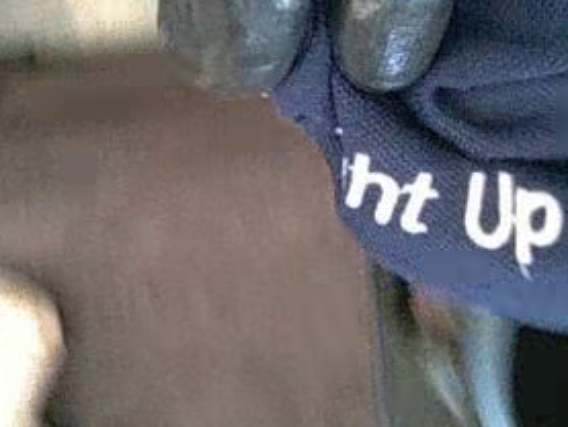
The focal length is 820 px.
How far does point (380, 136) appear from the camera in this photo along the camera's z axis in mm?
107

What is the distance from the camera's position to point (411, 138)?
0.11 meters

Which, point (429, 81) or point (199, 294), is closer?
point (429, 81)

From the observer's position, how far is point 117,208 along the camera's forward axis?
644 millimetres

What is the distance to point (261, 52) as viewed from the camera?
7.8cm

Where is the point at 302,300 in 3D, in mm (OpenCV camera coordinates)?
(14, 63, 627)

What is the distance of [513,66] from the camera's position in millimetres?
96

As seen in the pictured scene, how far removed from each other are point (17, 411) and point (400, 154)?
2.078 ft

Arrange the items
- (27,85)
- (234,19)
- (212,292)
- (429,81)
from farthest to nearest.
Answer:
1. (27,85)
2. (212,292)
3. (429,81)
4. (234,19)

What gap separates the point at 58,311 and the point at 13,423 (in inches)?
3.87

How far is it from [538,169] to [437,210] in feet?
0.05

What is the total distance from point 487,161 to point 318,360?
0.56 m

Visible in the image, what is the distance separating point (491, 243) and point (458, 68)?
26 mm

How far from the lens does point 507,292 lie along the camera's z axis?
11.3cm

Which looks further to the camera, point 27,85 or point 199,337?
point 27,85

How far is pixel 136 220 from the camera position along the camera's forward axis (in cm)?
63.7

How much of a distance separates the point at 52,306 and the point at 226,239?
0.16 m

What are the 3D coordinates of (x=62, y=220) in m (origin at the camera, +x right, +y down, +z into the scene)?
(-0.174, 0.004, 0.652)

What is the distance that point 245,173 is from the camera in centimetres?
62.8

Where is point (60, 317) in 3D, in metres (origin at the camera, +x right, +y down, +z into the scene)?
(-0.179, 0.081, 0.672)

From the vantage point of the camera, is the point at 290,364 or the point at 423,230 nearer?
the point at 423,230

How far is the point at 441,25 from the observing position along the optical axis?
79 millimetres

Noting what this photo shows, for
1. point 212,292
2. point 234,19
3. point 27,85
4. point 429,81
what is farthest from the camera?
point 27,85
